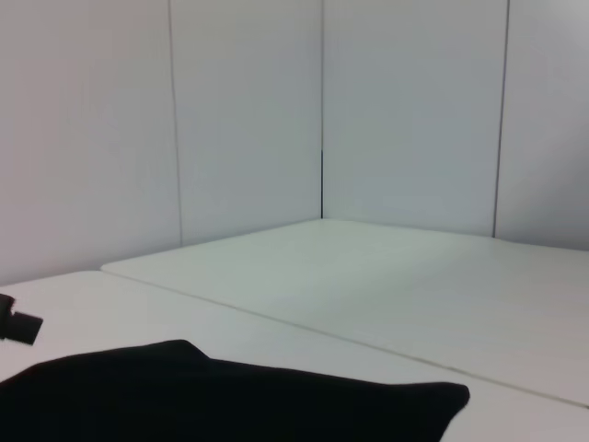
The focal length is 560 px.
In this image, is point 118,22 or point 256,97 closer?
point 118,22

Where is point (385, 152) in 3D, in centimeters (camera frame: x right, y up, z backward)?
(17.9, 14.7, -117.5)

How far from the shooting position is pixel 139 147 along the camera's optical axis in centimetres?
92.7

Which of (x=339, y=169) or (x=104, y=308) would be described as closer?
(x=104, y=308)

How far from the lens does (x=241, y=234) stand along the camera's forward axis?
1.128 meters

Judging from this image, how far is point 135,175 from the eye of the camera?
0.929 meters

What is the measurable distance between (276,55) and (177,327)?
0.697m

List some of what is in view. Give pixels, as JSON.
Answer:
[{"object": "shirt", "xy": [231, 401]}]

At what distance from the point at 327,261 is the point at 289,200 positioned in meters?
0.345

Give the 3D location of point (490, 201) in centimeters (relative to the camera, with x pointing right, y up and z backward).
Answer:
(35.6, 3.9, -105.1)

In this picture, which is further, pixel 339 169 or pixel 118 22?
pixel 339 169

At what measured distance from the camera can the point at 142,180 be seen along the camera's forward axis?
0.940 m

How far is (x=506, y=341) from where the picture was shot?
55.5 centimetres

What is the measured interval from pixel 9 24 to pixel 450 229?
2.706 feet

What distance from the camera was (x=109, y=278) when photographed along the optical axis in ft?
2.665

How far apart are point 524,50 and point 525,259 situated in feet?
1.194

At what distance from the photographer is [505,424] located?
396mm

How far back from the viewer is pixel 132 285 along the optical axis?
77.2 cm
